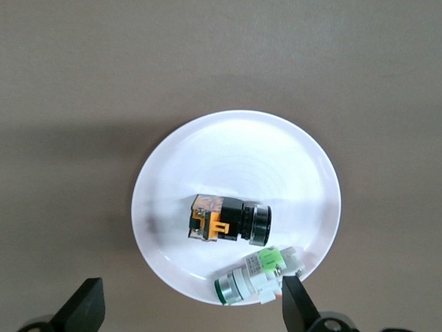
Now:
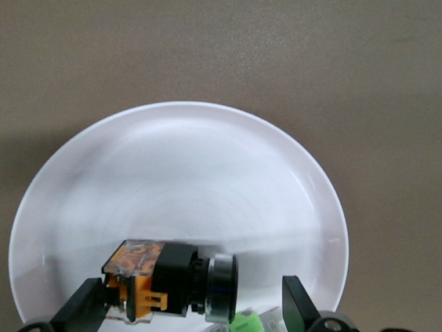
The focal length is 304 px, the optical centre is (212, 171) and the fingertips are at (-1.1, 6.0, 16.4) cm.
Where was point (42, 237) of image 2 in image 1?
[148, 189]
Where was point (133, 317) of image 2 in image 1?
[207, 237]
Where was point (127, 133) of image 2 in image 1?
[202, 128]
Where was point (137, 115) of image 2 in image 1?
[210, 118]
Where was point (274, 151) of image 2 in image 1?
[297, 143]
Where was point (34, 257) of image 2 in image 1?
[142, 200]
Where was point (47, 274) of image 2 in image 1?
[147, 211]
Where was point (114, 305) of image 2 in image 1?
[195, 229]
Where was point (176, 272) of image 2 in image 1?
[234, 212]
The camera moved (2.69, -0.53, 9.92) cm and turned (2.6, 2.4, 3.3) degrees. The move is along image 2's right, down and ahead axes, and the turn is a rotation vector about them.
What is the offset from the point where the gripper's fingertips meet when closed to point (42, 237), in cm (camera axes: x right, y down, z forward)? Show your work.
Match in image 1: (148, 189)
Lens distortion: small
With the camera's turn undone = (148, 189) rotated by (-2.6, -2.4, -3.3) degrees = (136, 207)
Disparity in x = 136 - 42 = 94 px
Pixels from centre = 136 - 212 = -76 px
Depth = (focal length * move right - pixels from centre * move ahead) / disparity = (304 * 2.69 - (-76) * 9.92) / 94 = (817.76 - (-753.92)) / 94 = 1571.68 / 94 = 16.7 cm
Right of the camera = (x - centre x) * depth / focal length = (42 - 212) * 16.7 / 304 = -9.3 cm
Down from the camera = (y - centre y) * depth / focal length = (237 - 171) * 16.7 / 304 = 3.6 cm
From the fingertips = (right, down, depth) - fingertips = (-9.3, 3.6, 16.7) - (-1.1, 6.0, 16.4) = (-8.2, -2.4, 0.3) cm
Between the fingers? no
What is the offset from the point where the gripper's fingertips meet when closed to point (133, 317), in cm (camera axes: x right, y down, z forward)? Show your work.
Match in image 1: (207, 237)
Lens distortion: small
With the camera's turn undone = (207, 237) rotated by (-2.6, -2.4, -3.3) degrees = (198, 252)
Disparity in x = 198 - 133 = 65 px
Pixels from centre = 198 - 212 = -14 px
Depth = (focal length * move right - pixels from centre * move ahead) / disparity = (304 * 2.69 - (-14) * 9.92) / 65 = (817.76 - (-138.88)) / 65 = 956.64 / 65 = 14.7 cm
Right of the camera = (x - centre x) * depth / focal length = (133 - 212) * 14.7 / 304 = -3.8 cm
Down from the camera = (y - centre y) * depth / focal length = (317 - 171) * 14.7 / 304 = 7.1 cm
From the fingertips = (right, down, depth) - fingertips = (-3.8, 7.1, 14.7) - (-1.1, 6.0, 16.4) = (-2.7, 1.1, -1.7) cm
Between the fingers? maybe
